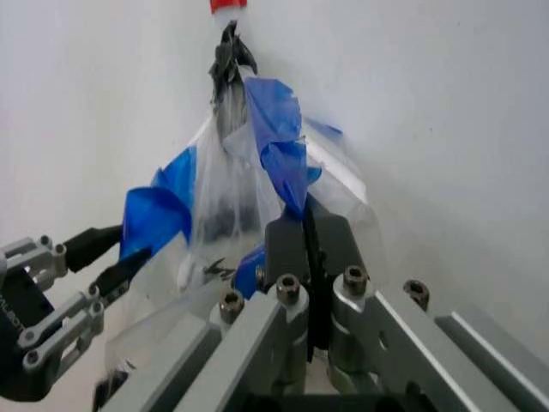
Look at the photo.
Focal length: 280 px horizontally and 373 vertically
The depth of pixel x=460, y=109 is 33.6 centimetres.
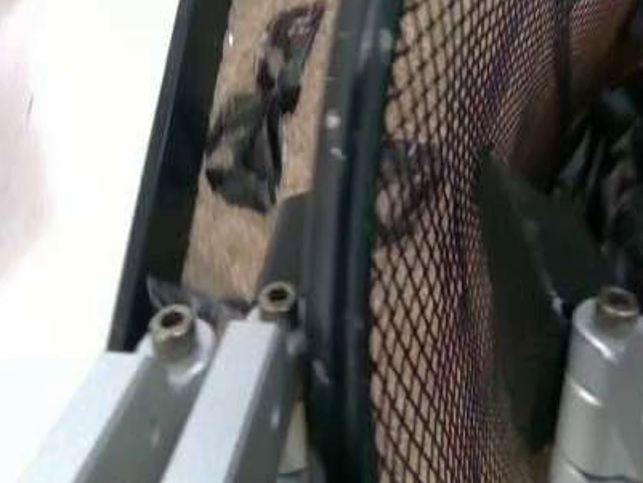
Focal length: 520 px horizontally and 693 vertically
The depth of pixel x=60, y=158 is 28.8 centimetres.
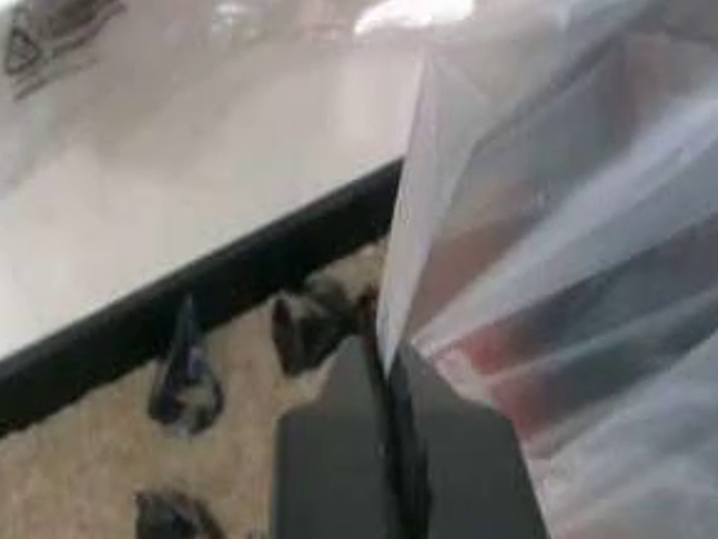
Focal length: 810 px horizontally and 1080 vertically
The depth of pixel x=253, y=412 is 57.8 centimetres.
